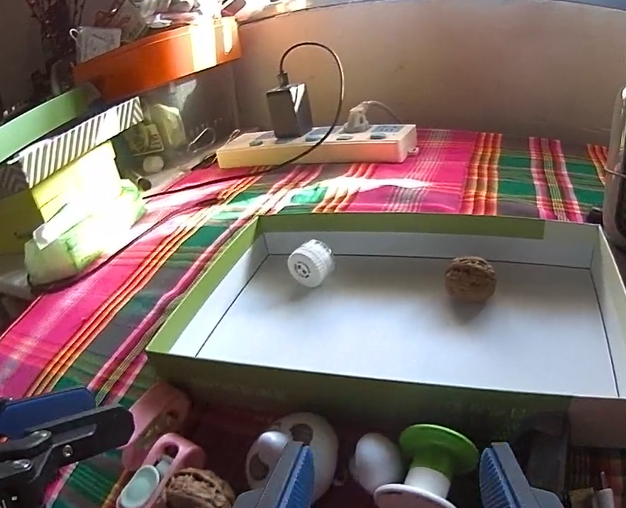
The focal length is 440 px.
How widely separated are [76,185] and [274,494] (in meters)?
0.542

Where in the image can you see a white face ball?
[320,447]

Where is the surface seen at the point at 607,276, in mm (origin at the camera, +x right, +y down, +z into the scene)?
(167, 6, 210)

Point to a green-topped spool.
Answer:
(430, 469)

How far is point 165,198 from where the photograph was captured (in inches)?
20.88

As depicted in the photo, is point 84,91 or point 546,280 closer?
point 546,280

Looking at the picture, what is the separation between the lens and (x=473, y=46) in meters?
0.544

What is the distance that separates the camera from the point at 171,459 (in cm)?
17.6

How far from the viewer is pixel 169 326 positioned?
0.757 ft

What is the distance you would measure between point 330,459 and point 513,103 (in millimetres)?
568

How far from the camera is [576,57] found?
47.6 centimetres

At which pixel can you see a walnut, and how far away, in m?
(470, 275), 0.236 m

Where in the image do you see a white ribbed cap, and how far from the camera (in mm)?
(309,266), 278 mm

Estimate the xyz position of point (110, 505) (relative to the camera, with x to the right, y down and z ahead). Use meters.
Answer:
(-0.109, 0.117, 0.176)

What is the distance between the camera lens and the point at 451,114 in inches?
23.84

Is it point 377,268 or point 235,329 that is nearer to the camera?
point 235,329

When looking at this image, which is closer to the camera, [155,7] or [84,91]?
[155,7]

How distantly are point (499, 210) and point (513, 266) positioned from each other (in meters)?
0.087

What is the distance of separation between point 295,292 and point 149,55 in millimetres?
480

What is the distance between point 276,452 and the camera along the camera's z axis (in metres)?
0.161

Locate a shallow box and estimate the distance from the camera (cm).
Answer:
(398, 394), 16.5 cm

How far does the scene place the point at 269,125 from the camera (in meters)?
0.747
